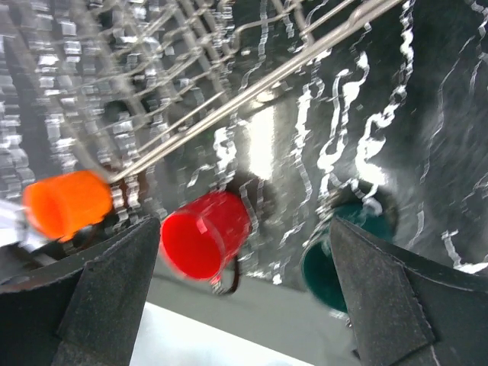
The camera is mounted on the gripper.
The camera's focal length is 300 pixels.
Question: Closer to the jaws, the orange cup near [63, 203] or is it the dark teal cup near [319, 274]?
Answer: the dark teal cup

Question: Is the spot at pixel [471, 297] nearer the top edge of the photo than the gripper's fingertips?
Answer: no

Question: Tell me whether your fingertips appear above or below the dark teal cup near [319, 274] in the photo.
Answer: above

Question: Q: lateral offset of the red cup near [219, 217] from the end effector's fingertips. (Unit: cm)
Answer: left: 2.9cm

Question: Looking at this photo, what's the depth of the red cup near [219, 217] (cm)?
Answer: 33.8cm

